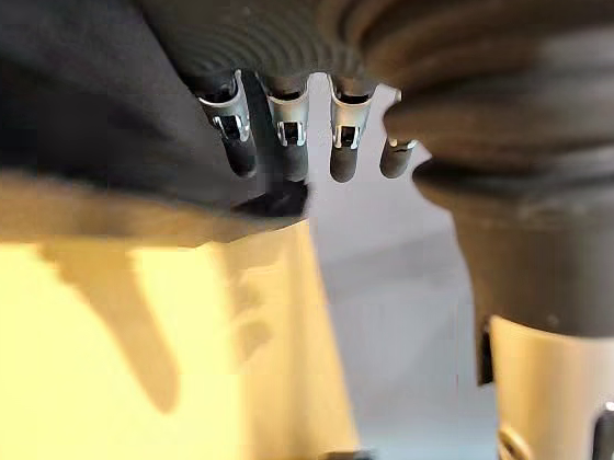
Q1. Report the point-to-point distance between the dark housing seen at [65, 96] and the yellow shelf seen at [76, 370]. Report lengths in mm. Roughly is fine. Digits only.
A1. 90

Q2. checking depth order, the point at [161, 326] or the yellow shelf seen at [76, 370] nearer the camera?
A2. yellow shelf seen at [76, 370]

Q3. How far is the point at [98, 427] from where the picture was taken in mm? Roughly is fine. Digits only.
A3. 100

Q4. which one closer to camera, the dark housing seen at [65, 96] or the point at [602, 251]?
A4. point at [602, 251]

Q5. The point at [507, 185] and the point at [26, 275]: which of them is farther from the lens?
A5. point at [26, 275]

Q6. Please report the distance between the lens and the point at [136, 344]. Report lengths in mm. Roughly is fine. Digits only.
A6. 119

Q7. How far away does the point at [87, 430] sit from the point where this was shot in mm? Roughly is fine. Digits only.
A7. 97

